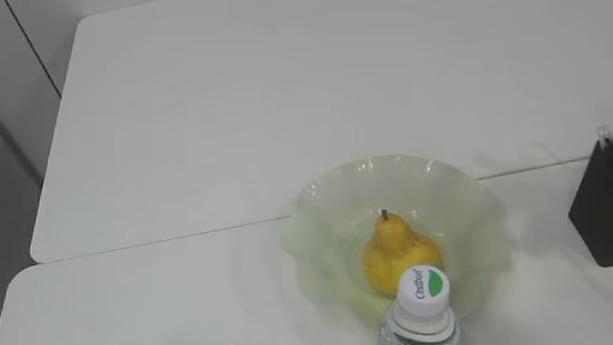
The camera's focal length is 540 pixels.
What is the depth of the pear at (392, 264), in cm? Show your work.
True span ≈ 6.6 cm
Edge pixels: (376, 288), (417, 232)
Span in the image = √((417 − 376)² + (288 − 232)²) = 69 px
Depth = focal length × true span ÷ span in the image = 540 × 6.6 ÷ 69 = 51.7 cm
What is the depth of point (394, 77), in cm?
77.8
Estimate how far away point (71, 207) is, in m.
0.732
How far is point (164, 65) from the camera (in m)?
0.908
